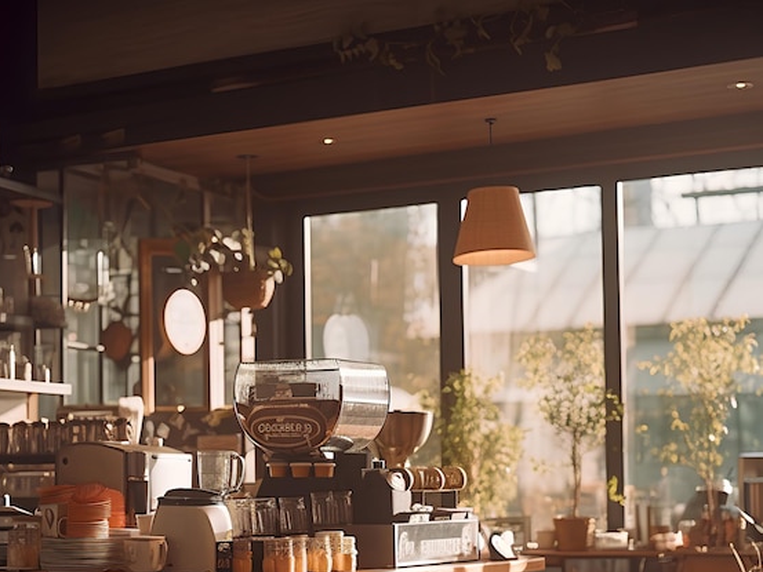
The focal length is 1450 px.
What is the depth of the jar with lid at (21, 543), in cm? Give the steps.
Edge pixels: (23, 522), (23, 571)
Physical span ≈ 16.4 cm
Span in pixels = 571 - 522 = 49 px
Distance = focal length × physical span / span in pixels = 1450 × 16.4 / 49 = 485.3 cm
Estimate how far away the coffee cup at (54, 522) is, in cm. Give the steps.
Edge pixels: (52, 502), (52, 538)
Physical span ≈ 11.7 cm
Span in pixels = 538 - 502 = 36 px
Distance = focal length × physical span / span in pixels = 1450 × 11.7 / 36 = 471.2 cm
